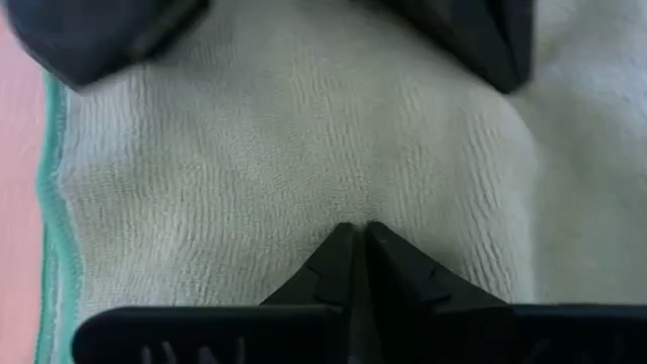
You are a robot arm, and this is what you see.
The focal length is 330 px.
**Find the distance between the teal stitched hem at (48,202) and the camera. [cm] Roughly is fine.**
That's 11cm.

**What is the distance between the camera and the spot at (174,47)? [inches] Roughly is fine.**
5in from the camera.

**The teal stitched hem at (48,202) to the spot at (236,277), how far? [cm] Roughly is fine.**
I get 7cm.

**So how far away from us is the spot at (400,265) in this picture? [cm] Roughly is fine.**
The camera is 8cm from the spot at (400,265).

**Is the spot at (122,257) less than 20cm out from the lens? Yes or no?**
yes

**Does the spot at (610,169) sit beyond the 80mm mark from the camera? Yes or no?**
yes

